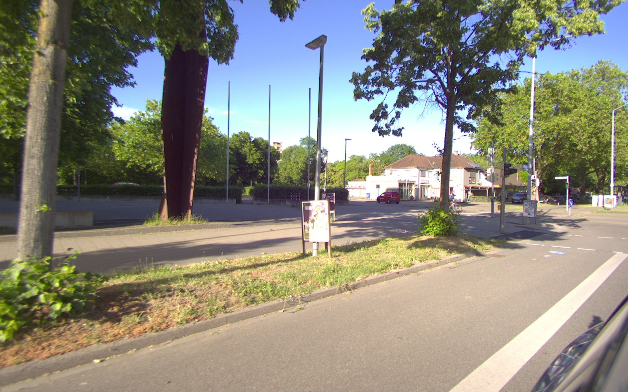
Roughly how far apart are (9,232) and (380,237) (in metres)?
10.5

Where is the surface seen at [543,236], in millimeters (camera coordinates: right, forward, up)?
(8948, 12438, -1617)

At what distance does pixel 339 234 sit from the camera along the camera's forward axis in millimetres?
10699

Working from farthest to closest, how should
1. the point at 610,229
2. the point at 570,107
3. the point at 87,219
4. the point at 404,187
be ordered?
the point at 404,187
the point at 570,107
the point at 610,229
the point at 87,219

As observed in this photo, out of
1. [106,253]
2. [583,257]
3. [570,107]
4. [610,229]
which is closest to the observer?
[106,253]

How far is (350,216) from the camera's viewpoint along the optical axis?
17343mm

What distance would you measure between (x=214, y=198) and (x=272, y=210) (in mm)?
10183

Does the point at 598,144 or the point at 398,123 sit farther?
the point at 598,144

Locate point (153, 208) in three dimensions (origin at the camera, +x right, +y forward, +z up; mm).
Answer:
(-5800, 12087, -586)

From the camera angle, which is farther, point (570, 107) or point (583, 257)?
point (570, 107)

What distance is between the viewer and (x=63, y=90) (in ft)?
12.3

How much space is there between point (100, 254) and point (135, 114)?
29184 millimetres

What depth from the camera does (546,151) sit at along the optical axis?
41464 millimetres

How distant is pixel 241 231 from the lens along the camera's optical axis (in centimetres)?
1052

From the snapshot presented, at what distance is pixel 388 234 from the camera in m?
11.4

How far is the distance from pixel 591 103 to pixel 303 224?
40278 millimetres

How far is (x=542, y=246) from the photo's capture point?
9866mm

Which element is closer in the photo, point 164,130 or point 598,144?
point 164,130

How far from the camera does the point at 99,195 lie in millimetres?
26553

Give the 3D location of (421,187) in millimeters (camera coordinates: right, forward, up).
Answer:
(21159, 61532, 956)

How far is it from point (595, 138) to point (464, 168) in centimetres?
2910

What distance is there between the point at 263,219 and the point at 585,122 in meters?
35.1

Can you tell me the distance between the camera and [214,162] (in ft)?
135
